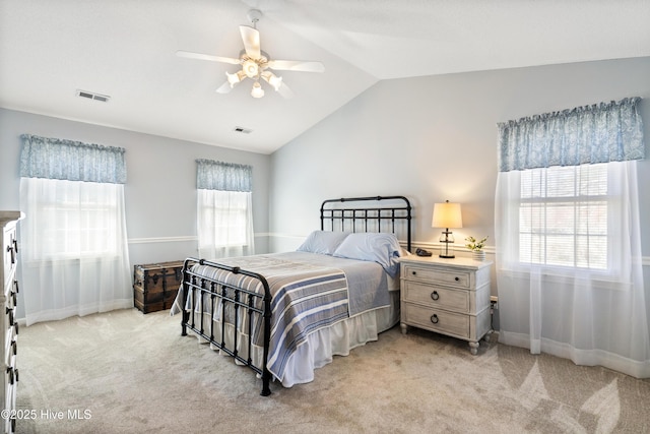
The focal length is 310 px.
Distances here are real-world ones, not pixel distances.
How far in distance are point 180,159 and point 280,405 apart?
4100mm

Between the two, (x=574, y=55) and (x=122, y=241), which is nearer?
(x=574, y=55)

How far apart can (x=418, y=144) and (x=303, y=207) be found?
2361 millimetres

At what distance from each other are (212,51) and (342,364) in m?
3.26

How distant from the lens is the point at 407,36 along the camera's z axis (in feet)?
9.06

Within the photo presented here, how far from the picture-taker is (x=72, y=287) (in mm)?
3977

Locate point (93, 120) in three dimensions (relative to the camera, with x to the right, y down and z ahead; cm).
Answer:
(-305, -128, 405)

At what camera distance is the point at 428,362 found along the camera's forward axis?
2734 mm

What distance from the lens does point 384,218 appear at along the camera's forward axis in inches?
168

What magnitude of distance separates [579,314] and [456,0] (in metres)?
2.77

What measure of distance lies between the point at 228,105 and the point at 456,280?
11.6 ft

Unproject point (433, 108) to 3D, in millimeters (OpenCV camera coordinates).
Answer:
(1329, -1335, 3768)

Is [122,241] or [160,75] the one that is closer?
[160,75]

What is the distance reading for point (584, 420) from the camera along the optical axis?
76.9 inches

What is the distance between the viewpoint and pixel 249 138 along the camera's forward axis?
208 inches

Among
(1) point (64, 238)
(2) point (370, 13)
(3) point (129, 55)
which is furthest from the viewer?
(1) point (64, 238)

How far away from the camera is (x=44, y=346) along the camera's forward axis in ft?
10.0

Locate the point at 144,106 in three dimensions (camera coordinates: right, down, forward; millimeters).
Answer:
(-2276, -1398, 3873)

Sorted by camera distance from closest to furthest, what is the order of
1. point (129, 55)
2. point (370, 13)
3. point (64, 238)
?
point (370, 13), point (129, 55), point (64, 238)

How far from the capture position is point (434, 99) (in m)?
3.75

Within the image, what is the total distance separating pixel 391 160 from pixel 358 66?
126cm

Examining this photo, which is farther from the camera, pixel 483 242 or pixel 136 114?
pixel 136 114

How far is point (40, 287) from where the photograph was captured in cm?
373
